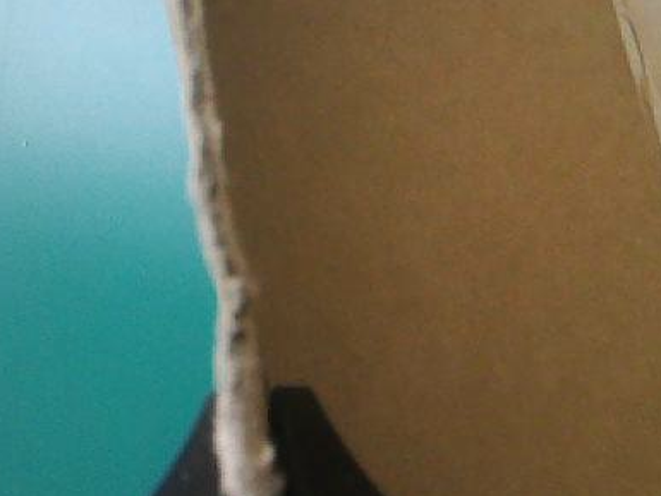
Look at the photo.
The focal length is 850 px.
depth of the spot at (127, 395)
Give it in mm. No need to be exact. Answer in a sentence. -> Measured from the camera, the spot at (127, 395) is 434 mm away.
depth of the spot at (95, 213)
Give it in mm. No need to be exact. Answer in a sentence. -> Measured from the camera, the spot at (95, 213) is 436 mm away.
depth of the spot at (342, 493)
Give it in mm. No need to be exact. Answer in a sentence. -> Measured from the camera, the spot at (342, 493) is 88 mm away.
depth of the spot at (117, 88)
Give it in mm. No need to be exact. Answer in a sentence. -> Measured from the camera, the spot at (117, 88) is 418 mm away.
